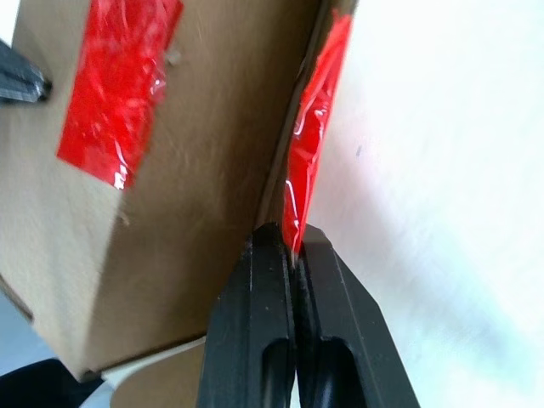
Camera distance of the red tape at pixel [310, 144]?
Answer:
The range from the camera to the red tape at pixel [310, 144] is 0.069 m.
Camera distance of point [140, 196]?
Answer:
The range from the camera to point [140, 196] is 0.081 m.
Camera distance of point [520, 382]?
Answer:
The range from the camera to point [520, 382] is 0.092 m.
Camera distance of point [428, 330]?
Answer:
The range from the camera to point [428, 330] is 0.103 m.
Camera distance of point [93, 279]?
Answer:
The range from the camera to point [93, 279] is 0.083 m.
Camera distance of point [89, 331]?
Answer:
The range from the camera to point [89, 331] is 0.088 m.
